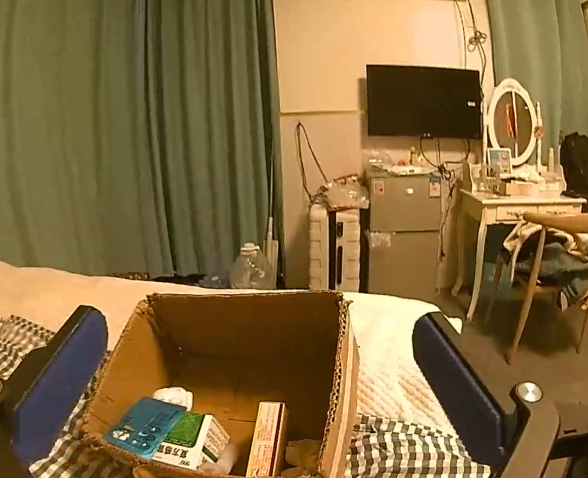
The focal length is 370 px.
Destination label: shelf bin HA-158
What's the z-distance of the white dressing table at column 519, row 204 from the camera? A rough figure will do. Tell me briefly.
About 1.6 m from the camera.
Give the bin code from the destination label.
The bin code is HA-158.
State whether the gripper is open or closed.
Open
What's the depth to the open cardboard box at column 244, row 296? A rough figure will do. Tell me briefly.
Looks like 0.5 m.
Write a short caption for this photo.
An open cardboard box holding a few small packages sits on a bed in a room with green curtains.
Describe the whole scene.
A gripper with dark blue pads is positioned over a bed, where an open cardboard box holds several small packages. Behind the bed are green curtains, a suitcase, a small fridge and a wall-mounted TV. To the right, a white dressing table with an oval mirror stands near a wooden chair with clothes on it.
